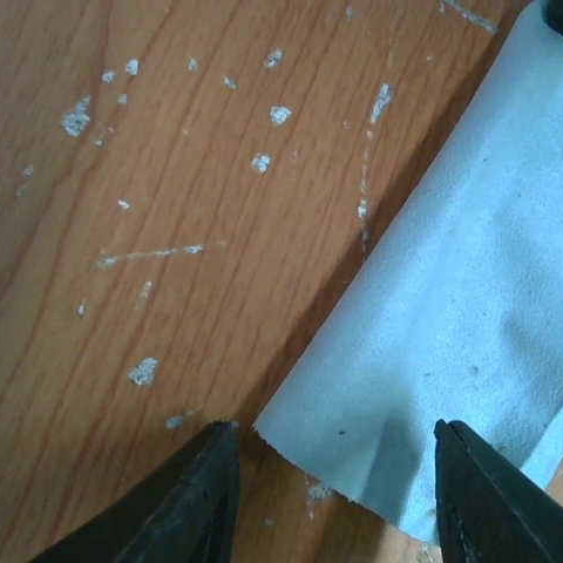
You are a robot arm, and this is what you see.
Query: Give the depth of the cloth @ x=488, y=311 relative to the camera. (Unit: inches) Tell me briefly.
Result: Approximately 4.3 inches.
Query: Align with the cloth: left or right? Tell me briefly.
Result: Right, no doubt.
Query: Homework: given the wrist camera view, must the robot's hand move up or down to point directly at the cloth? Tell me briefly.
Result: Shift up, then it points at the cloth.
